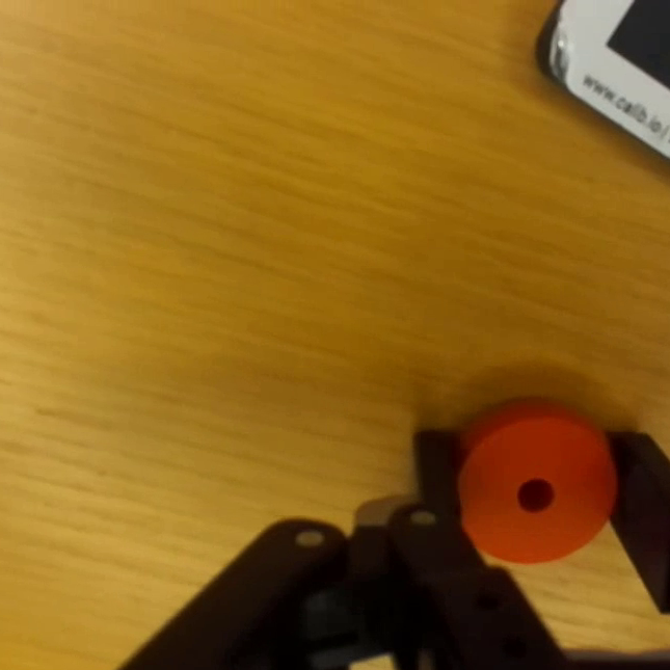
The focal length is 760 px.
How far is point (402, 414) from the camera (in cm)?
16.4
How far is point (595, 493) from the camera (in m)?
0.161
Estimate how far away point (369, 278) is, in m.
0.152
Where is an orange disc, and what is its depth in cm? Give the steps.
Pixel: (539, 486)
Edges: (538, 402), (538, 562)
Apparent size = 562 − 402 = 160 px
Real size ≈ 3.6 cm
Depth = focal length × real size / apparent size = 760 × 3.6 / 160 = 17.1 cm
